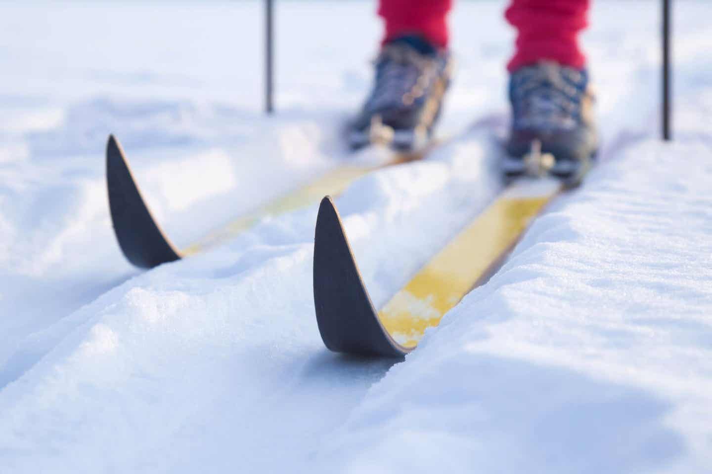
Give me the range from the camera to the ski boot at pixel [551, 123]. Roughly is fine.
138 centimeters
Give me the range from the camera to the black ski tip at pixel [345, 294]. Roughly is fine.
83 centimeters
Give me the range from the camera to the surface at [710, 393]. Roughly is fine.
70 centimeters
